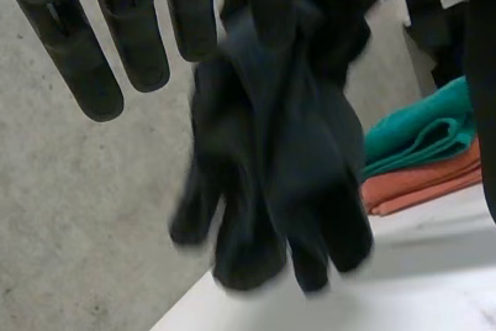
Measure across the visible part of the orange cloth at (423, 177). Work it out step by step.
Real size ≈ 4.3 cm
Opposite edges: (419, 167), (431, 198)
Size in pixels = √((431 − 419)² + (198 − 167)²) = 33 px
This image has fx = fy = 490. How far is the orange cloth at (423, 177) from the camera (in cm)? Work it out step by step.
Depth = focal length × real size / size in pixels = 490 × 4.3 / 33 = 63.8 cm
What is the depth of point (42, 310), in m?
0.614
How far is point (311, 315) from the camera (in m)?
0.517
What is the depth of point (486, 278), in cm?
42.7
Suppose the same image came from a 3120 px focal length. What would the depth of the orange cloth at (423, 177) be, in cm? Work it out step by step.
Depth = focal length × real size / size in pixels = 3120 × 4.3 / 33 = 406.5 cm
